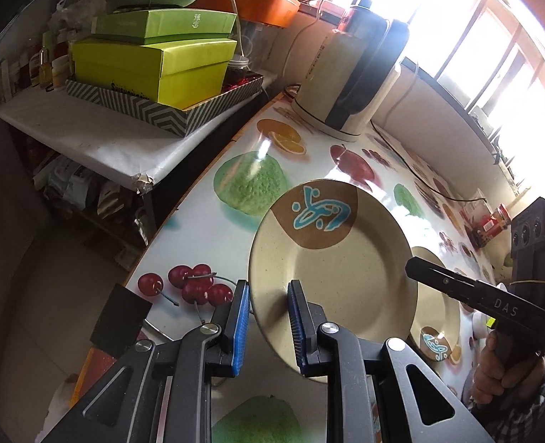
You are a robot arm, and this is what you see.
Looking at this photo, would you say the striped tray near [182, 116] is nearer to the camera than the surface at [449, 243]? Yes.
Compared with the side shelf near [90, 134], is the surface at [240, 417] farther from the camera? No.
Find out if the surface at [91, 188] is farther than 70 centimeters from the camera No.
